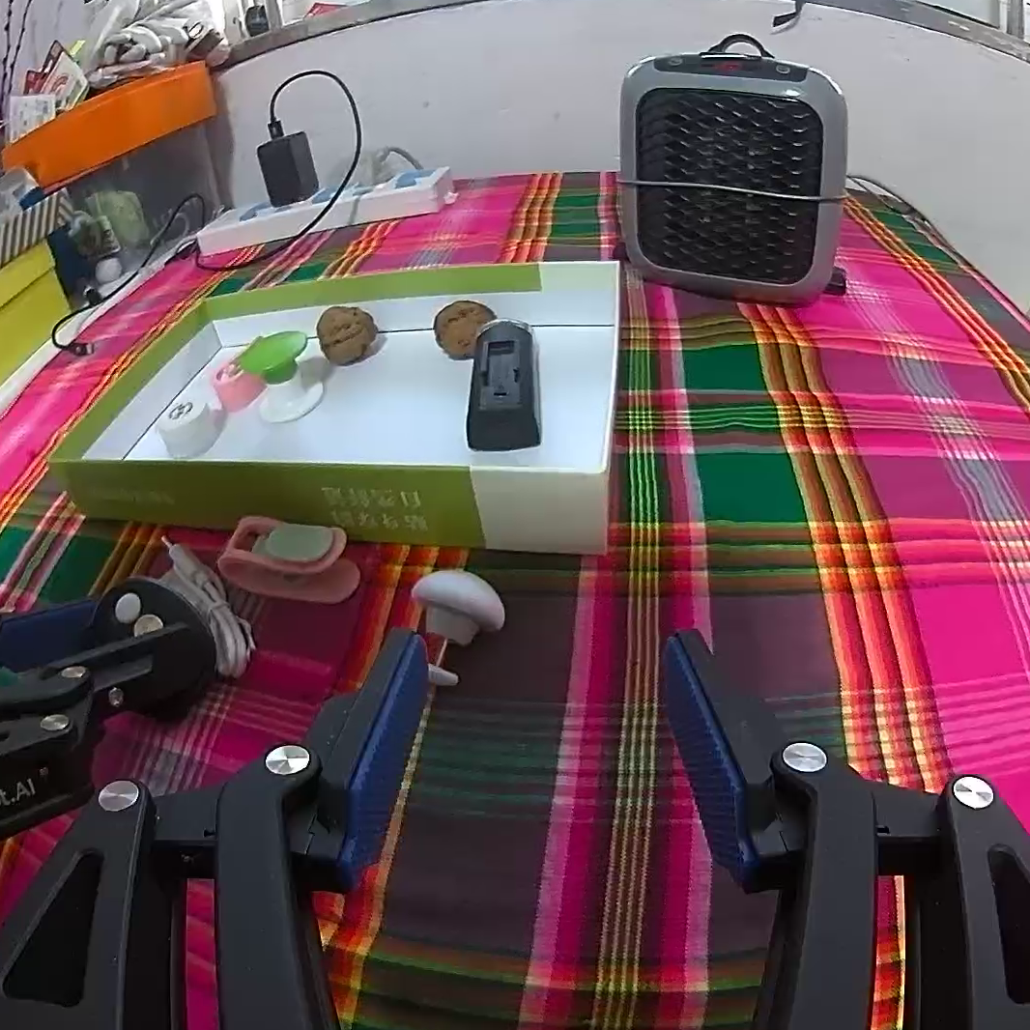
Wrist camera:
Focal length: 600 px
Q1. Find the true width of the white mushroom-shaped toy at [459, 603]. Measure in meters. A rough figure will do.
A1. about 0.02 m

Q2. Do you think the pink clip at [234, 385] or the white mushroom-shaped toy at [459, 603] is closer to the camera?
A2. the white mushroom-shaped toy

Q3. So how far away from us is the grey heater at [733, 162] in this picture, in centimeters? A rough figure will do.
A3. about 24 cm

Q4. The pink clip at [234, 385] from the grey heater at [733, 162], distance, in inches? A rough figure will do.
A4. about 10 in

